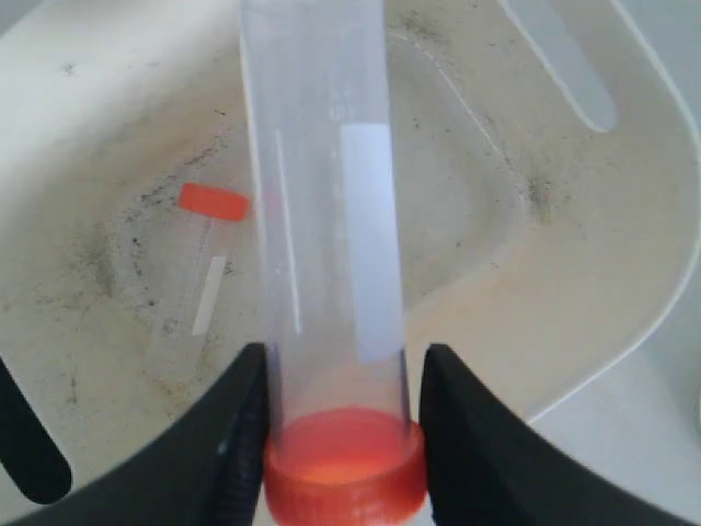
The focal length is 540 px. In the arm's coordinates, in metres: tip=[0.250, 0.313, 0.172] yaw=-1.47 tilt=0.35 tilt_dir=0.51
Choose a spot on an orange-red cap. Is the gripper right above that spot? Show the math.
Orange-red cap: pixel (346, 466)
Going straight down, the gripper lands at: (346, 384)
Gap right in the picture ~ 0.003 m
Gap up in the picture ~ -0.008 m
Picture right, in the arm's axes = (cos(yaw), sin(yaw)) = (cos(-1.47), sin(-1.47)) = (0.101, -0.995)
Picture up, in the arm's axes = (-sin(yaw), cos(yaw)) = (0.995, 0.101)
Move = gap right * picture right + gap up * picture up = 0.003 * (0.101, -0.995) + (-0.008) * (0.995, 0.101) = (-0.008, -0.004) m
New position = tip + move = (0.250, 0.313) + (-0.008, -0.004) = (0.242, 0.309) m
Length of the move = sqrt((-0.008)**2 + (-0.004)**2) = 0.009 m
Lined up (within 0.02 m)? 0.009 < 0.02, so yes
